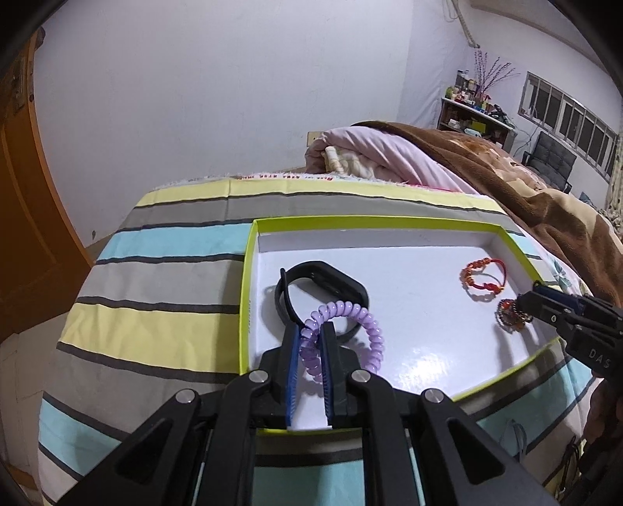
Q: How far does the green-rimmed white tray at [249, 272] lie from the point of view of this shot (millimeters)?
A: 151
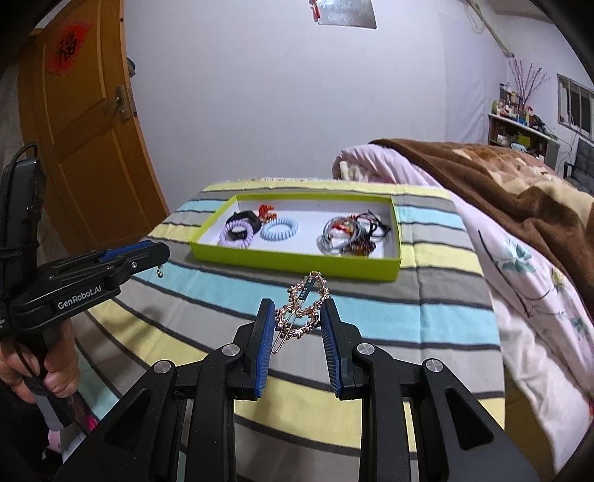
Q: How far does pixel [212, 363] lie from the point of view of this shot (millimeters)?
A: 64
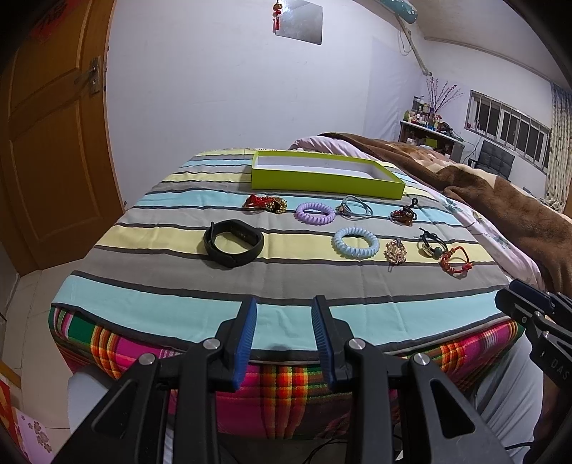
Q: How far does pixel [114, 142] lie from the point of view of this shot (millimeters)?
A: 904
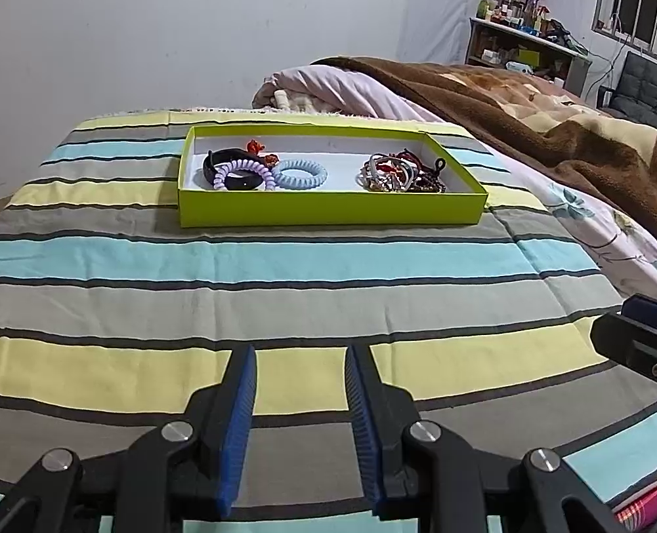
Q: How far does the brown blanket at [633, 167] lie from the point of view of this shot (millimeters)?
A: 605
